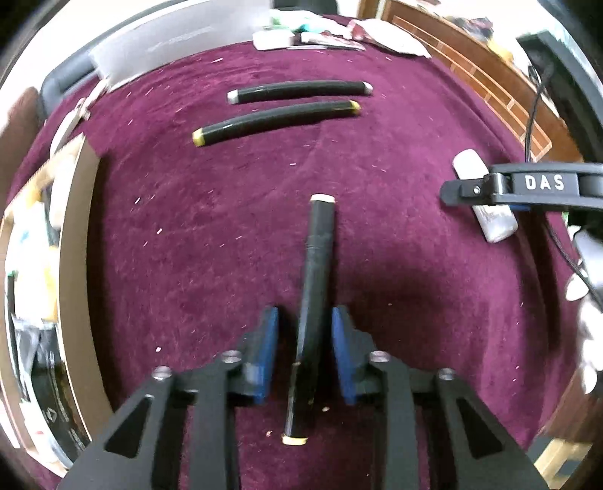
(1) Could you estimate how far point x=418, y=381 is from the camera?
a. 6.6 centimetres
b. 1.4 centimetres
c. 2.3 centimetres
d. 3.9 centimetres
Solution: a.
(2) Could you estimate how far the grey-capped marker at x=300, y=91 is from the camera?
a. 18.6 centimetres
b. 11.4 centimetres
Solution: a.
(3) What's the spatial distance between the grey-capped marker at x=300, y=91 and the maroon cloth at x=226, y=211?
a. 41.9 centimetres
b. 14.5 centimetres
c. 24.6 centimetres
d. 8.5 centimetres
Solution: b.
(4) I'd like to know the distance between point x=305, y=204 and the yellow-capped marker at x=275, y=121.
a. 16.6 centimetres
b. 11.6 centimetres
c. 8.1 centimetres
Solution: c.
